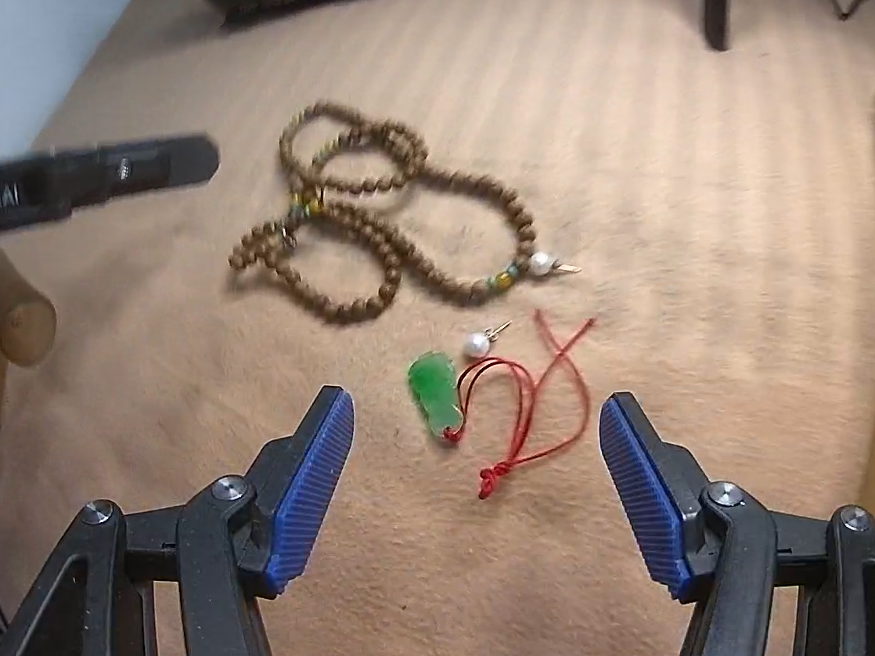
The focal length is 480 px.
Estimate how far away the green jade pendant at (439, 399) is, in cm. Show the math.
Real size ~ 2.9 cm
Edges: (423, 355), (451, 430)
Size in pixels = sqrt((451 - 423)**2 + (430 - 355)**2) = 80 px
Distance from the camera = focal length * real size / size in pixels = 480 * 2.9 / 80 = 17.4 cm
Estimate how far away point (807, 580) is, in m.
0.056
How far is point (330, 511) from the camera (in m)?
0.158
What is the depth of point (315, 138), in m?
0.245
